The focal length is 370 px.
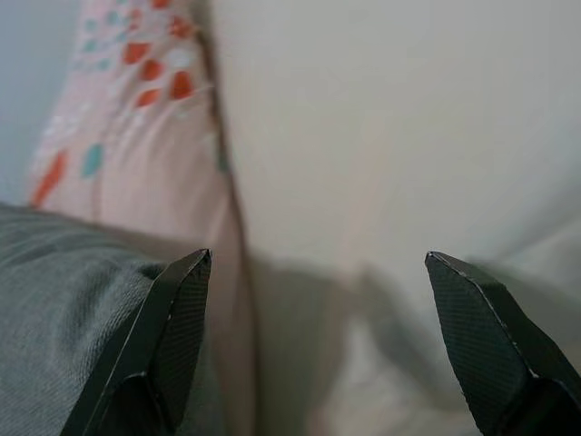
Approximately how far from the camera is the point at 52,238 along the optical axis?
0.618ft

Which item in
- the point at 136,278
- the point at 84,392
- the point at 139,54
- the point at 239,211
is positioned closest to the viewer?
the point at 84,392

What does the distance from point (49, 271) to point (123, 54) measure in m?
0.302

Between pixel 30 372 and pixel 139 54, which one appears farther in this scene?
pixel 139 54

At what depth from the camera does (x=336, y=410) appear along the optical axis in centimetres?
18.1

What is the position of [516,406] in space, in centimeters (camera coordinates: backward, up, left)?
(-7.0, -3.6, -4.3)

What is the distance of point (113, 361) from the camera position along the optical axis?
0.068 m

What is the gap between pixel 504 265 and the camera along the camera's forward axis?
126mm

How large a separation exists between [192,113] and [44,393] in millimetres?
279

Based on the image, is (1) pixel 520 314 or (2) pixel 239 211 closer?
(1) pixel 520 314

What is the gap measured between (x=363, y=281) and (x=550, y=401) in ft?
0.362

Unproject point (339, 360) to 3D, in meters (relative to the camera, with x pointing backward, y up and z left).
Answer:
(-0.183, -0.071, -0.024)

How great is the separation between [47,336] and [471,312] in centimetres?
12.9

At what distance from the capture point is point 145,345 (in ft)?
0.228

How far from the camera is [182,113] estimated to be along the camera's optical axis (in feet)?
1.139

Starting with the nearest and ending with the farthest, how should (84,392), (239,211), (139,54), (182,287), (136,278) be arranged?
(84,392) < (182,287) < (136,278) < (239,211) < (139,54)

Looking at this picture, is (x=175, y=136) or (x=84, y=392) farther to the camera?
(x=175, y=136)

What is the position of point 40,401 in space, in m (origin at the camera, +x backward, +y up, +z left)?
(-0.116, -0.058, 0.079)

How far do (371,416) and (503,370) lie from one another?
123 millimetres

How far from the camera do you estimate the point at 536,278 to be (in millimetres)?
126

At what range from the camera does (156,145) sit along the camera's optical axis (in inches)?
12.43

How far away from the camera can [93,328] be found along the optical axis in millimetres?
112
